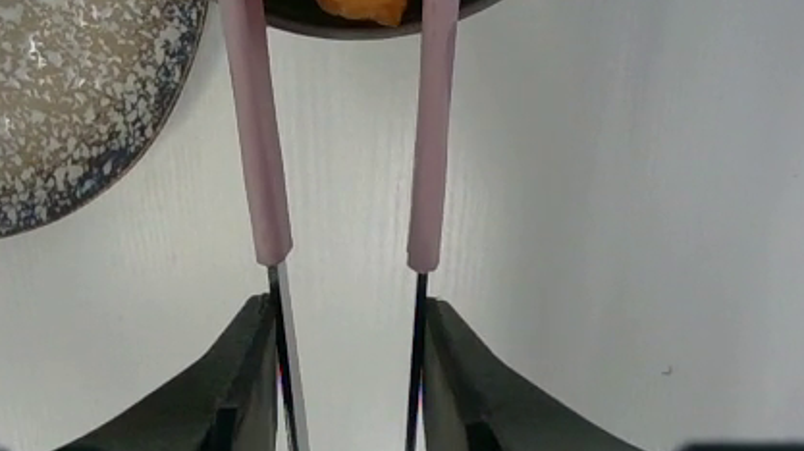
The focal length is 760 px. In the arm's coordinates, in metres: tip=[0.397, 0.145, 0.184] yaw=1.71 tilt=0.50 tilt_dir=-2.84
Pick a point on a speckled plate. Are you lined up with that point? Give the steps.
Speckled plate: pixel (51, 33)
Spot straight below the gripper: (394, 106)
Gap right in the image ≈ -0.137 m
Gap up in the image ≈ 0.030 m
Image right, in the arm's axes = (cos(yaw), sin(yaw)) = (cos(1.71), sin(1.71)) = (-0.139, 0.990)
Image up, in the arm's axes = (-sin(yaw), cos(yaw)) = (-0.990, -0.139)
Move = gap right × image right + gap up × image up = -0.137 × (-0.139, 0.990) + 0.030 × (-0.990, -0.139) = (-0.011, -0.140) m
Goal = tip + move = (0.397, 0.145) + (-0.011, -0.140) = (0.386, 0.005) m
Length of the move = √((-0.011)² + (-0.140)²) = 0.140 m
Lined up (within 0.02 m)? 0.140 ≥ 0.02, so no
